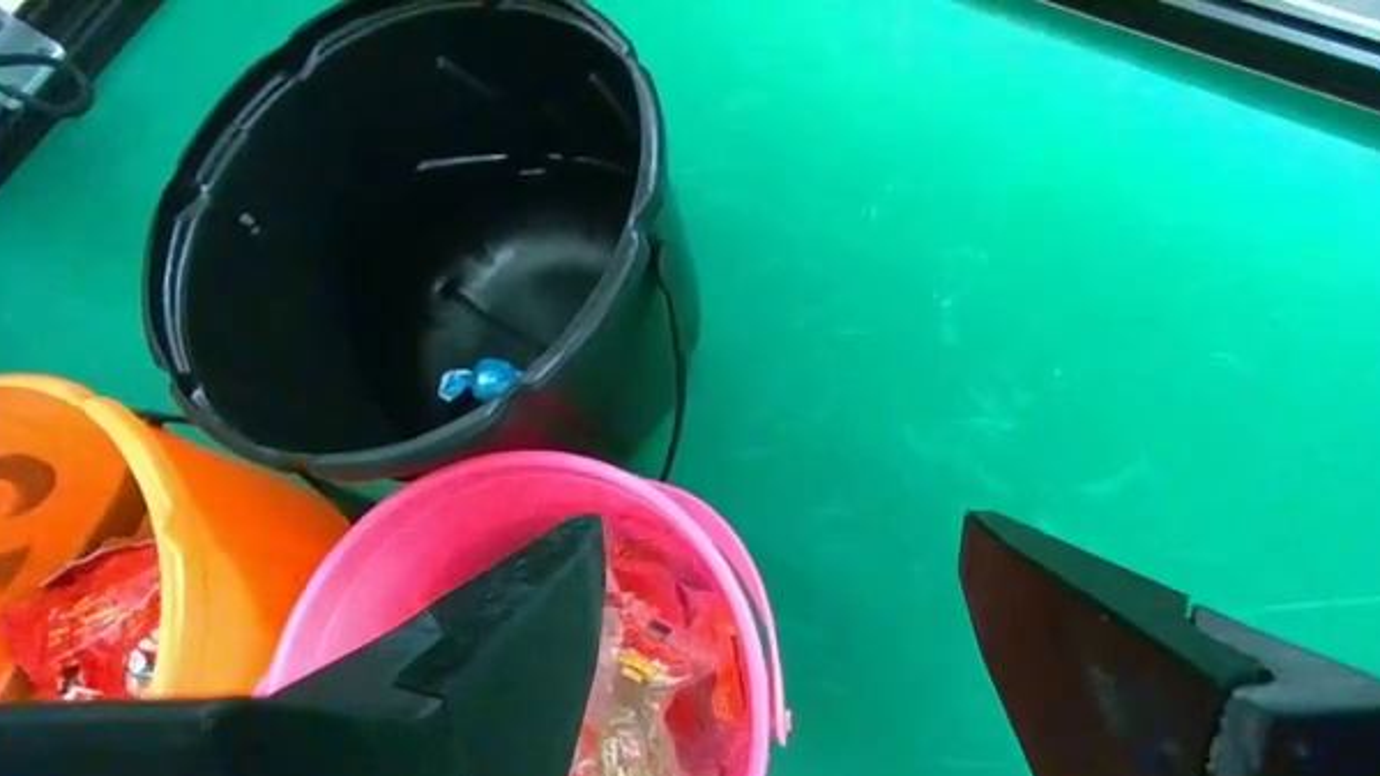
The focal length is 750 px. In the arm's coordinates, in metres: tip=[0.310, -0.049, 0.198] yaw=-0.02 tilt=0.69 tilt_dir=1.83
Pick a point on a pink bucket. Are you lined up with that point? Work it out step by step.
Pink bucket: pixel (484, 505)
Where the gripper would land if lowered vertically: (867, 611)
Gap right in the image ~ -0.114 m
Gap up in the image ~ 0.029 m
Image right, in the arm's axes = (cos(yaw), sin(yaw)) = (cos(-0.02), sin(-0.02)) = (1.000, -0.020)
Image up, in the arm's axes = (-sin(yaw), cos(yaw)) = (0.020, 1.000)
Move = gap right * image right + gap up * image up = -0.114 * (1.000, -0.020) + 0.029 * (0.020, 1.000) = (-0.113, 0.031) m
Target = tip + move = (0.310, -0.049) + (-0.113, 0.031) = (0.197, -0.018) m
Length of the move = sqrt((-0.113)**2 + 0.031**2) = 0.117 m
Lined up (within 0.02 m)? 0.117 >= 0.02, so no
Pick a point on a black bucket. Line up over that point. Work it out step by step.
Black bucket: pixel (418, 226)
Where the gripper would land if lowered vertically: (867, 611)
Gap right in the image ~ -0.188 m
Gap up in the image ~ 0.167 m
Image right, in the arm's axes = (cos(yaw), sin(yaw)) = (cos(-0.02), sin(-0.02)) = (1.000, -0.020)
Image up, in the arm's axes = (-sin(yaw), cos(yaw)) = (0.020, 1.000)
Move = gap right * image right + gap up * image up = -0.188 * (1.000, -0.020) + 0.167 * (0.020, 1.000) = (-0.185, 0.171) m
Target = tip + move = (0.310, -0.049) + (-0.185, 0.171) = (0.125, 0.122) m
Length of the move = sqrt((-0.185)**2 + 0.171**2) = 0.252 m
Lined up already (within 0.02 m)? 0.252 >= 0.02, so no
